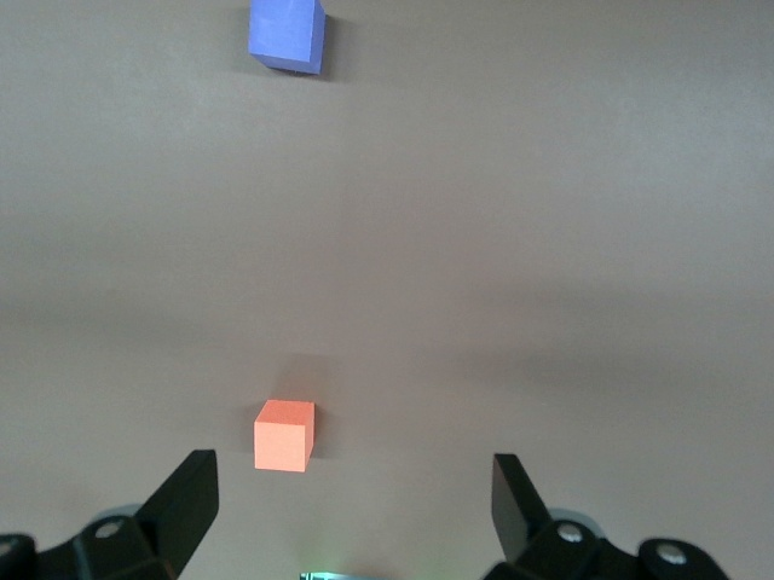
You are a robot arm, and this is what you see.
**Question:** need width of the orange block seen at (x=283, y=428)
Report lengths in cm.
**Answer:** About 7.0 cm

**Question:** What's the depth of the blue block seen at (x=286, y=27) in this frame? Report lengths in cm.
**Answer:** About 43.5 cm

